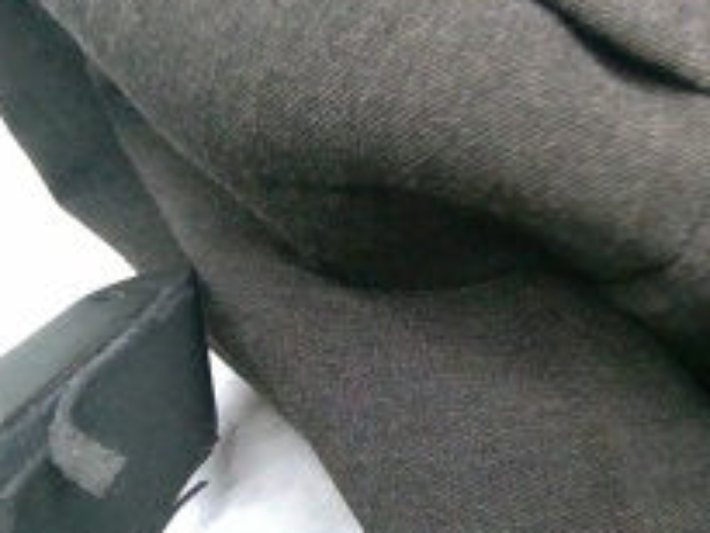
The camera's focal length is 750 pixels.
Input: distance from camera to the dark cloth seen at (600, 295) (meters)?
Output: 0.083
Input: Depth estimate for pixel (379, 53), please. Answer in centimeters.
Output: 7.3
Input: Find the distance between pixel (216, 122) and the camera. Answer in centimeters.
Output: 7.6
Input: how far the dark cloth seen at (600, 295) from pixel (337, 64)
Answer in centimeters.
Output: 3.9
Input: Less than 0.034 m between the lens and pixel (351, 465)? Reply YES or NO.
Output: NO
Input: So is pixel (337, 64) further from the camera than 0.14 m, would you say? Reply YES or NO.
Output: NO
